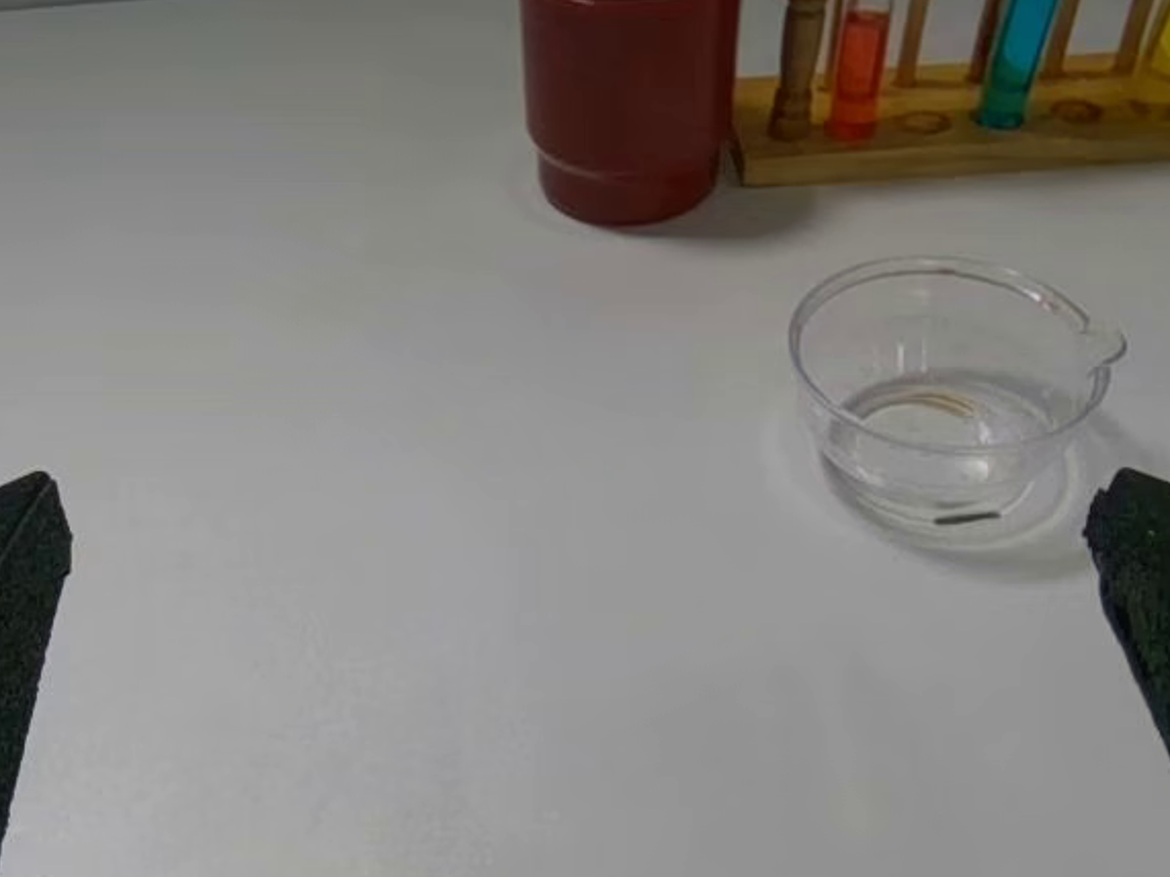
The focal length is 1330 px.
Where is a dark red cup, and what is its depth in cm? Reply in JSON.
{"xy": [628, 58], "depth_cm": 43.9}
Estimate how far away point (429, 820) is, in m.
0.322
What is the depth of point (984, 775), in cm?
31.8
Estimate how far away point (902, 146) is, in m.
0.496
